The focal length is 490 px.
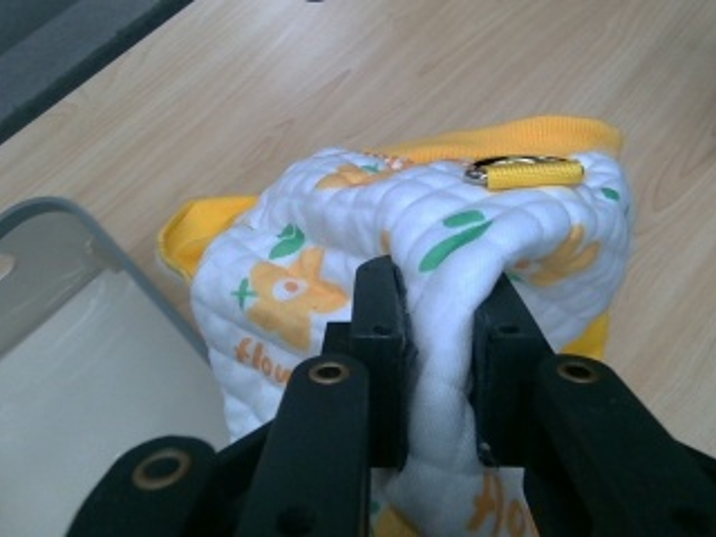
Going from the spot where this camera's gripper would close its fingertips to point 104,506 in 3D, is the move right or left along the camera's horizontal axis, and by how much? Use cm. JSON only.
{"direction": "left", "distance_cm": 4.2}

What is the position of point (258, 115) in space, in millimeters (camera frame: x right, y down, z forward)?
(-86, -134, 424)

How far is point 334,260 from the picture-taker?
134 millimetres

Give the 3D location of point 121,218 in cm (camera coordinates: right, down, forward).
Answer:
(-19.0, -4.1, 39.5)

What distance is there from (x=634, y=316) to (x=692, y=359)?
0.143 feet

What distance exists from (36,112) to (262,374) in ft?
4.753

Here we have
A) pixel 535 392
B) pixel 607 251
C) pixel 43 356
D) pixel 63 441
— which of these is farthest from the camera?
pixel 43 356

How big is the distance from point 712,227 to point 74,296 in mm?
474

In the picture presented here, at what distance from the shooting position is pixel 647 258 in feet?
1.115

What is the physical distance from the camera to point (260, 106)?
0.428 metres

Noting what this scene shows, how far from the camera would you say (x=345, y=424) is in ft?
0.201

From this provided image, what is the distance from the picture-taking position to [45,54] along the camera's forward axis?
1.295m

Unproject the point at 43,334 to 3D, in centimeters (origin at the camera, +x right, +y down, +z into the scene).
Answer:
(-22.9, 4.8, 35.8)

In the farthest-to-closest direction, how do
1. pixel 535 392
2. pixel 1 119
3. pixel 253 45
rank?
pixel 1 119 → pixel 253 45 → pixel 535 392

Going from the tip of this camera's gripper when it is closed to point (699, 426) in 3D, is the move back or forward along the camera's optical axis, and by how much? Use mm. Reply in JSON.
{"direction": "forward", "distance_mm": 183}

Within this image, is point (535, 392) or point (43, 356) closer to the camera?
point (535, 392)

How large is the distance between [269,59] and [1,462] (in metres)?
0.378

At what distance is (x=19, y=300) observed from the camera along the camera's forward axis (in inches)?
13.31

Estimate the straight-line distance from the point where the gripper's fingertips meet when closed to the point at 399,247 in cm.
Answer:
1.5

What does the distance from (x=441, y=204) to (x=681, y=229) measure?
328mm

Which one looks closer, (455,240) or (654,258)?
(455,240)

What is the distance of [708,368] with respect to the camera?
1.009ft

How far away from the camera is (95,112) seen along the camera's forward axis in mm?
441

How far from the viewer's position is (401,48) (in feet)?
1.440

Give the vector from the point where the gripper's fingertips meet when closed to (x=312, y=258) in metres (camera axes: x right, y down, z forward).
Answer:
(-0.028, -0.009, 0.030)

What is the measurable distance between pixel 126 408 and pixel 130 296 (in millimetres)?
81

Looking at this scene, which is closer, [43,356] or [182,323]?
[182,323]
